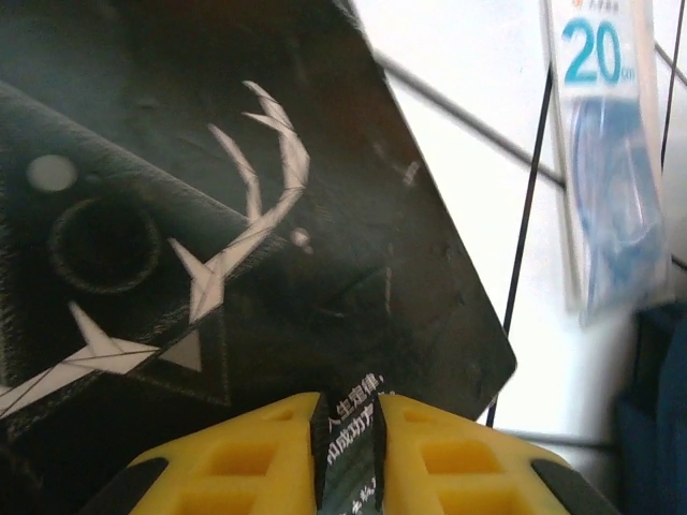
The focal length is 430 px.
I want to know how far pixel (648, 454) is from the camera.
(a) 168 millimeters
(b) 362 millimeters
a
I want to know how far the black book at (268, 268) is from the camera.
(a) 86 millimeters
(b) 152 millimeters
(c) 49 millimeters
a
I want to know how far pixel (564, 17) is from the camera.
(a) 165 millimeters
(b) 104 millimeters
a
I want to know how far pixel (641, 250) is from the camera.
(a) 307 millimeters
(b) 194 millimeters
b
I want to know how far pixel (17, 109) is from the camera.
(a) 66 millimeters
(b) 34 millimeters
a
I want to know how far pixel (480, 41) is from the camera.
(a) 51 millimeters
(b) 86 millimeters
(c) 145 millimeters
c
